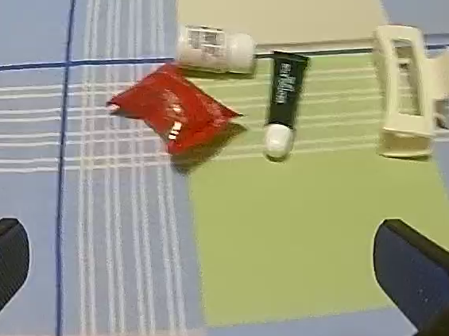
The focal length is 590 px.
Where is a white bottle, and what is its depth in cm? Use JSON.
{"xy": [216, 48], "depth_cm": 35.4}
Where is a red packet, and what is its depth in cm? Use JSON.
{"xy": [176, 118], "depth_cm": 31.8}
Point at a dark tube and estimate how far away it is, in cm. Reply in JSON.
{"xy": [284, 102], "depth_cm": 34.4}
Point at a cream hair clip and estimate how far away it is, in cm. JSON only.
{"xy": [411, 90], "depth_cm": 34.3}
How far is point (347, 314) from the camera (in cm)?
27.4
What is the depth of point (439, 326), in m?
0.073
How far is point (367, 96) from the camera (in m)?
0.359
